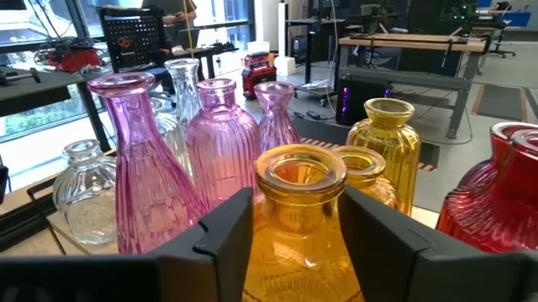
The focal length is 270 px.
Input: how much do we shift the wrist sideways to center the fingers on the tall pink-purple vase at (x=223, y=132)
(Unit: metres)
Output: 0.051 m left
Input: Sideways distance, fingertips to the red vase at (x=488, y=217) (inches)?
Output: 3.3 in right
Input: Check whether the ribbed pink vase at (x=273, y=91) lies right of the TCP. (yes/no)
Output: no
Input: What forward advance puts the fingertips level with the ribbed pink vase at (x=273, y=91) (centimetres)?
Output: 15.7 cm
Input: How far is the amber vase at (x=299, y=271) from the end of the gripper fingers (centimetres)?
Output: 2.7 cm
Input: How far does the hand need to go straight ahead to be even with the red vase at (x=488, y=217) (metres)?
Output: 0.006 m
